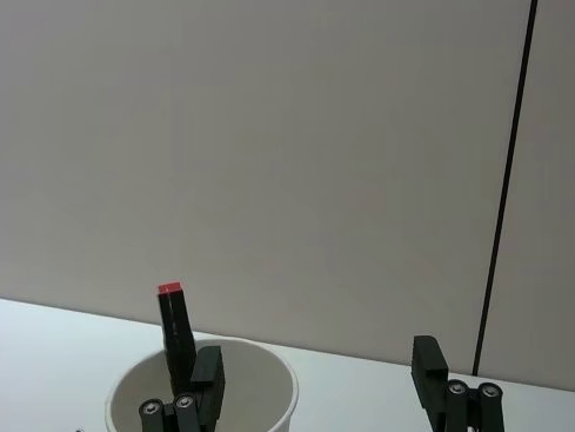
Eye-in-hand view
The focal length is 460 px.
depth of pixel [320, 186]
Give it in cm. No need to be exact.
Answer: 38 centimeters
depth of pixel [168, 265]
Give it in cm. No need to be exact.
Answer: 46 centimeters
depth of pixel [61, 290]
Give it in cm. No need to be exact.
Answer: 51 centimeters
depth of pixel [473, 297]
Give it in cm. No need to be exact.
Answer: 38 centimeters
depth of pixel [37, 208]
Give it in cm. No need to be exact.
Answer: 48 centimeters
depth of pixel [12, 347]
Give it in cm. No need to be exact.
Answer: 45 centimeters
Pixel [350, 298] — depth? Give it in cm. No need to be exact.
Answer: 41 centimeters
